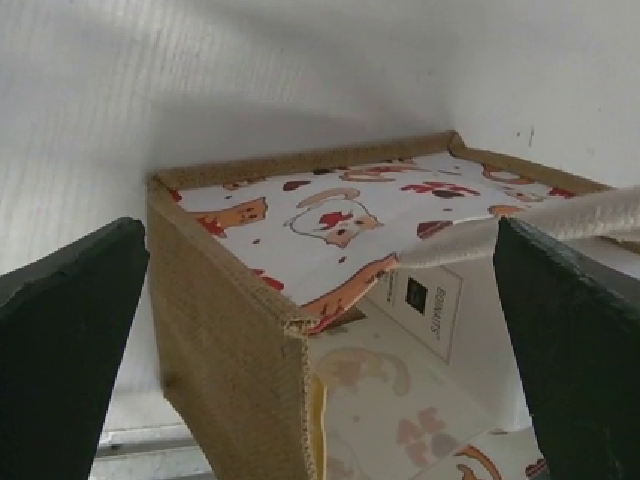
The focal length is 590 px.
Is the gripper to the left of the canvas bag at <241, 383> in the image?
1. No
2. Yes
1. No
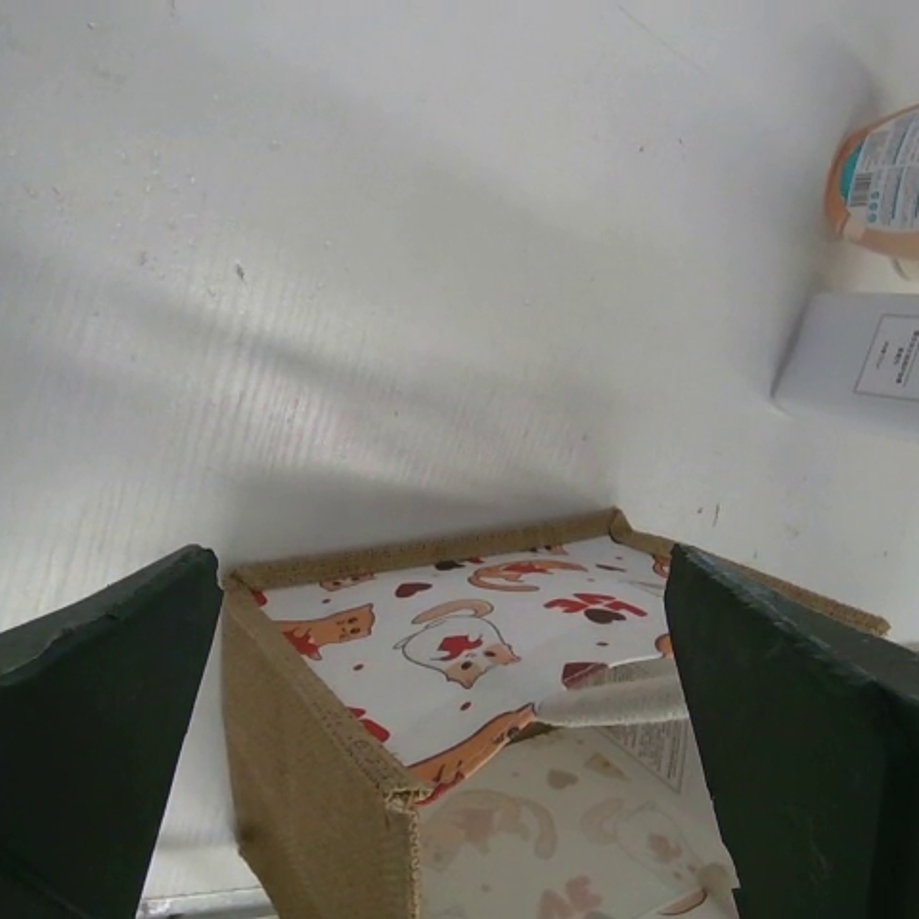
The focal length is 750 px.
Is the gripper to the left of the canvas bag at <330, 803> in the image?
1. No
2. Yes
1. No
